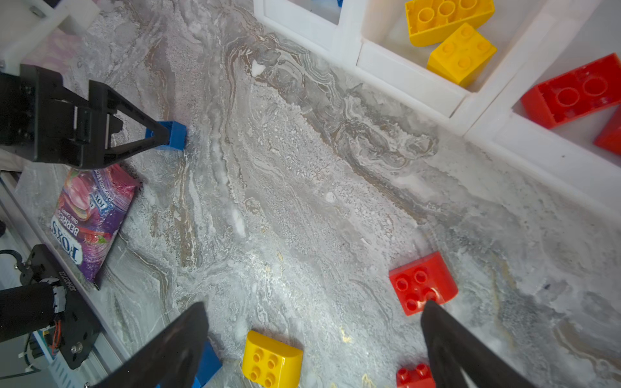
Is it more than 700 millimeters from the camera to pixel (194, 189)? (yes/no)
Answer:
No.
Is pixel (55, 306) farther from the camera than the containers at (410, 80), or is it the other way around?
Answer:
Pixel (55, 306).
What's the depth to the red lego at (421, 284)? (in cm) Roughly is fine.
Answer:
18 centimeters.
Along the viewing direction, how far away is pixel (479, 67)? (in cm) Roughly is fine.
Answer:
16 centimeters.
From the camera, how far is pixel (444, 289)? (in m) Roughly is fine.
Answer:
0.18 meters.
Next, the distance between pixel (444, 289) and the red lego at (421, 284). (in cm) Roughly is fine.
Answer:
2 centimeters.
